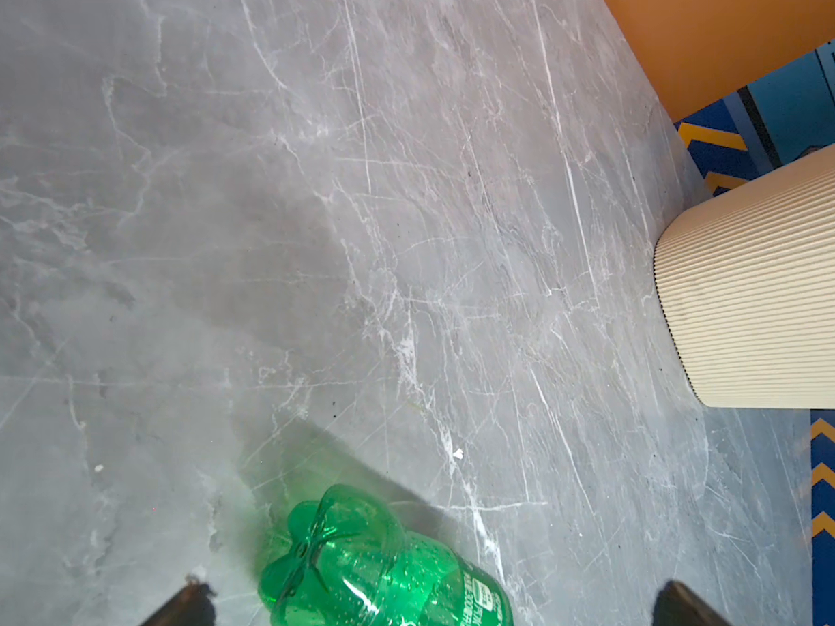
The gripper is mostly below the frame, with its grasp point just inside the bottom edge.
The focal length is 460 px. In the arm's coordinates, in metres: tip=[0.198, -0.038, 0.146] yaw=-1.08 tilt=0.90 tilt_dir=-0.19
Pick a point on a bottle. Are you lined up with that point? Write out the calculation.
Bottle: at (372, 597)
Going straight down, the gripper lands at: (229, 524)
Gap right in the image ≈ 0.036 m
Gap up in the image ≈ -0.022 m
Image right, in the arm's axes = (cos(yaw), sin(yaw)) = (cos(-1.08), sin(-1.08)) = (0.471, -0.882)
Image up, in the arm's axes = (-sin(yaw), cos(yaw)) = (0.882, 0.471)
Move = gap right · image right + gap up · image up = 0.036 · (0.471, -0.882) + (-0.022) · (0.882, 0.471) = (-0.002, -0.042) m
Target = tip + move = (0.198, -0.038) + (-0.002, -0.042) = (0.196, -0.080) m
Length of the move = √((-0.002)² + (-0.042)²) = 0.042 m
Lined up (within 0.02 m)? 0.042 ≥ 0.02, so no
